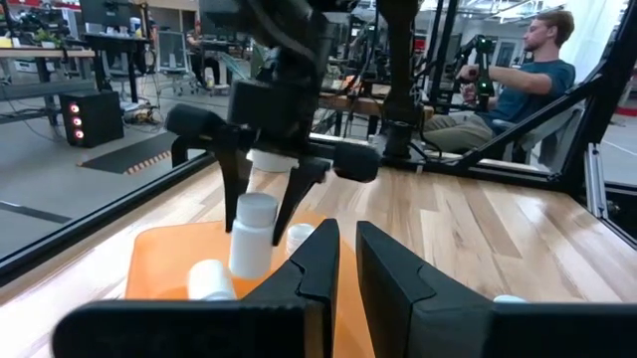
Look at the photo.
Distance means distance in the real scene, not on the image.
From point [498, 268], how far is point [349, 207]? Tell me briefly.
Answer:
I'd say 21.8cm.
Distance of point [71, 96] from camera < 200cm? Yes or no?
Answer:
no
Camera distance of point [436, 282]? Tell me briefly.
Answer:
Estimated at 6.5cm.
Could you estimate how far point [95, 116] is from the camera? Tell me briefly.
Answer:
About 286.3cm.
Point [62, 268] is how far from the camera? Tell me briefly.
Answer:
It's roughly 32.2cm from the lens.
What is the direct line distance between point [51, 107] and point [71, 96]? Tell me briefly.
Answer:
Around 67.2cm.
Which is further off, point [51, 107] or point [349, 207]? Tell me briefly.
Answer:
Farther: point [51, 107]
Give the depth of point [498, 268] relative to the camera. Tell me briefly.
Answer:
Roughly 39.5cm from the viewpoint.
